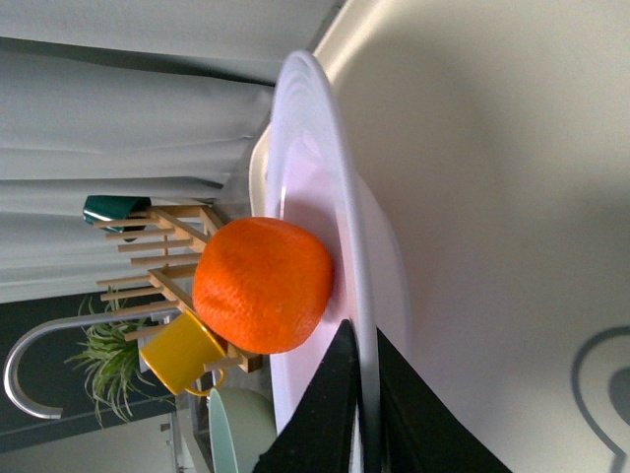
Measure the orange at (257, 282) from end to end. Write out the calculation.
Real size ≈ 5.4 cm
Endpoints: (199, 263), (326, 306)
Apparent size = sqrt((326 - 199)^2 + (306 - 263)^2) = 134 px
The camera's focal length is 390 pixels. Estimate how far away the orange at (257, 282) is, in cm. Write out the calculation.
Distance = focal length * real size / apparent size = 390 * 5.4 / 134 = 15.7 cm
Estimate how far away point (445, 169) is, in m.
0.143
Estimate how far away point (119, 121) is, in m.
0.297
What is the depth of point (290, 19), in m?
0.225
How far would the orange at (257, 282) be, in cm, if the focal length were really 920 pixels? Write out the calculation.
Distance = focal length * real size / apparent size = 920 * 5.4 / 134 = 37.1 cm
